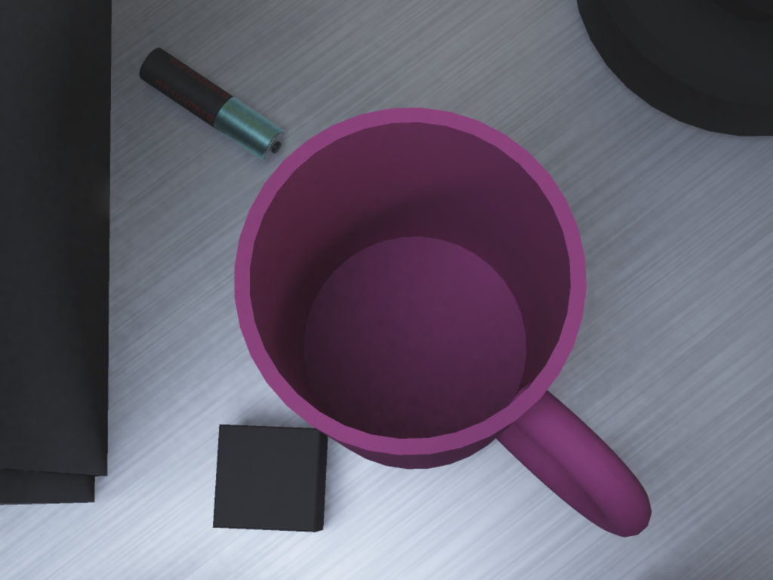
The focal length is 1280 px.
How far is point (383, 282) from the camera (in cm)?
35.6
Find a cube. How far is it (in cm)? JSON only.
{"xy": [270, 478], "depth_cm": 32.6}
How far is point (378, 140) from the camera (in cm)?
25.9
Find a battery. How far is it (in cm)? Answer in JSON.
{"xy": [211, 104], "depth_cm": 35.9}
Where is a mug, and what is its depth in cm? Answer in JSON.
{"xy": [427, 303], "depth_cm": 35.4}
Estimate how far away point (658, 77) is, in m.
0.341
